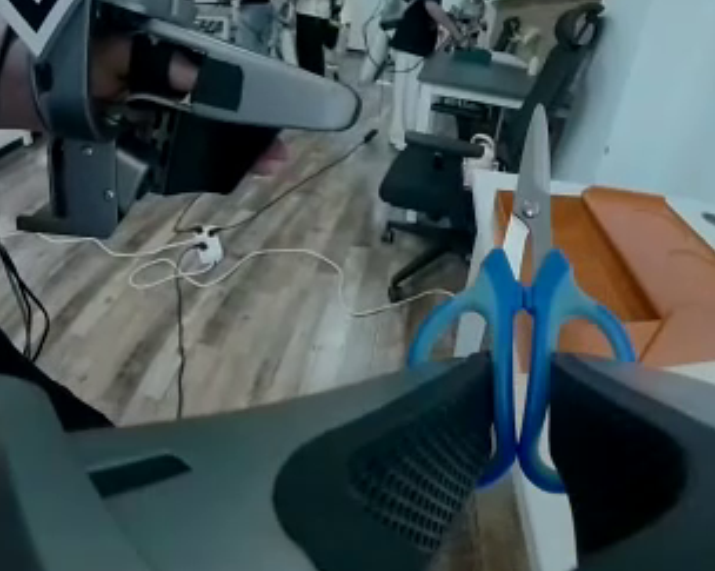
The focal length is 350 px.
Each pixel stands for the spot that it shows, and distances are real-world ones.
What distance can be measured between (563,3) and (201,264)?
274.8 cm

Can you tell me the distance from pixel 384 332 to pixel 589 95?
3.862 feet

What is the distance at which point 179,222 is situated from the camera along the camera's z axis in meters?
1.996

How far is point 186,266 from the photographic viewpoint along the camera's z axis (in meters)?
1.733

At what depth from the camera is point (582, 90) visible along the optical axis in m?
0.973

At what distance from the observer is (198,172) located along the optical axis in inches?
8.41

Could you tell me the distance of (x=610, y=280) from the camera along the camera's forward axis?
1.142ft

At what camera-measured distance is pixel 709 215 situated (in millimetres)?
506

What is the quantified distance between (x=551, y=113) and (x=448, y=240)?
812 millimetres

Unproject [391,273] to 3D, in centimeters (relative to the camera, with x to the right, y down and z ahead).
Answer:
(15.3, -5.1, 169.6)

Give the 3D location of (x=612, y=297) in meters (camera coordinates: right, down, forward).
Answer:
(0.270, 0.028, 0.329)

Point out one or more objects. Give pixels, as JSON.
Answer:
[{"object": "steel-bladed scissors", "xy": [518, 325]}]

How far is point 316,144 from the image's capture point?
288.5cm

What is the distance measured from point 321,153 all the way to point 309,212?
2.862 feet

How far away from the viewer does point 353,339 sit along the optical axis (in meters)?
1.422

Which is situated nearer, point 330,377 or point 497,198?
point 497,198

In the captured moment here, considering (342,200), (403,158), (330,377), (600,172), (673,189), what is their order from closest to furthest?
(673,189)
(600,172)
(330,377)
(403,158)
(342,200)
